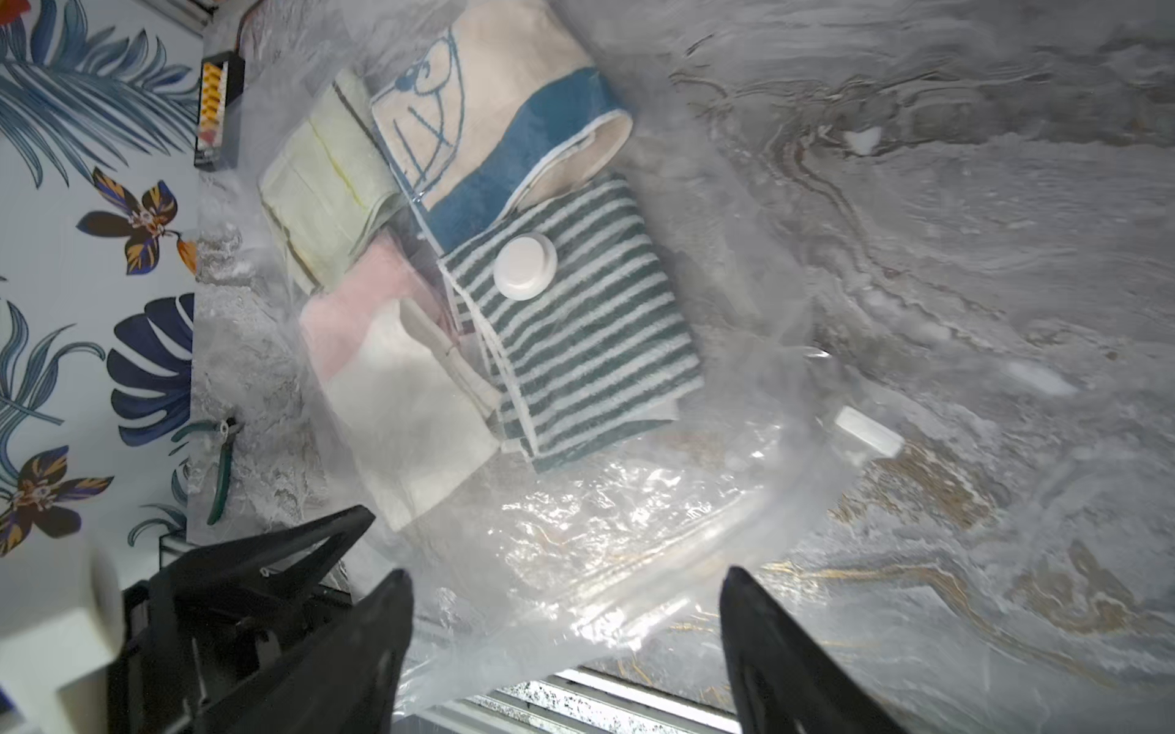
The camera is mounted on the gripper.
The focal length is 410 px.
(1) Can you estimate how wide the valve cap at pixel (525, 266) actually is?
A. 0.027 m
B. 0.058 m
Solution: B
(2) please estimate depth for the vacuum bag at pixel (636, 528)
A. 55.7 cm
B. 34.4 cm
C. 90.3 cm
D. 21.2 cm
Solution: B
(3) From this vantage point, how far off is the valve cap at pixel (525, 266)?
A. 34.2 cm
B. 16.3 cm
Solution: A
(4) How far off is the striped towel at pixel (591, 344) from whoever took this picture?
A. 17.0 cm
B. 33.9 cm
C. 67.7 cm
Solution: B
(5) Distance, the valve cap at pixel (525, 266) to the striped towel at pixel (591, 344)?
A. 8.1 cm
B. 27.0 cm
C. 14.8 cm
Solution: A
